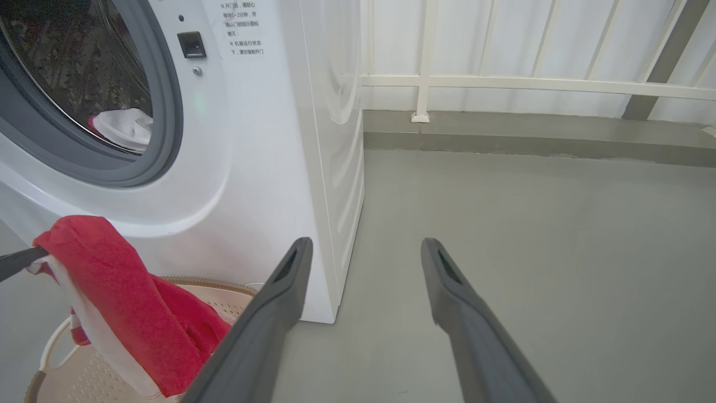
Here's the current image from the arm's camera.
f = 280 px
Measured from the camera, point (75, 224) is 25 cm away.
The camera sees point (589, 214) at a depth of 70 cm.
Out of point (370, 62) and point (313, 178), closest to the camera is point (313, 178).
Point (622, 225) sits 66 cm from the camera.
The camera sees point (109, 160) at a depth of 39 cm.
